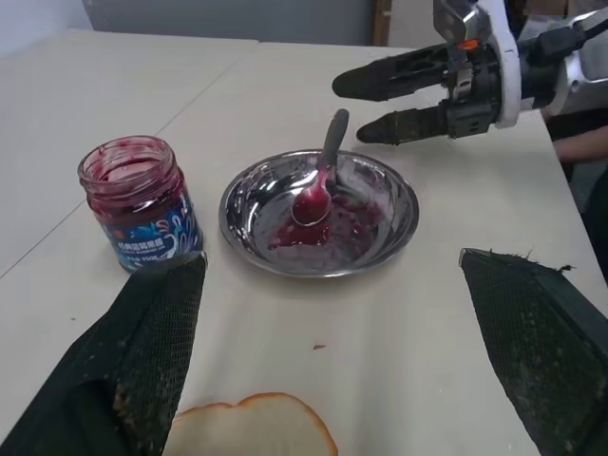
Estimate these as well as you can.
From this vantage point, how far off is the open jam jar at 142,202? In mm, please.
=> 201 millimeters
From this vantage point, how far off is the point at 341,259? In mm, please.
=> 245 millimeters
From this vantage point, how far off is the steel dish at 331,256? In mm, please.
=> 248 millimeters
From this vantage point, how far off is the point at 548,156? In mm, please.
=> 342 millimeters
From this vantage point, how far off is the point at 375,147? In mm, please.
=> 346 millimeters
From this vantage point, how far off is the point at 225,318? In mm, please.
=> 220 millimeters
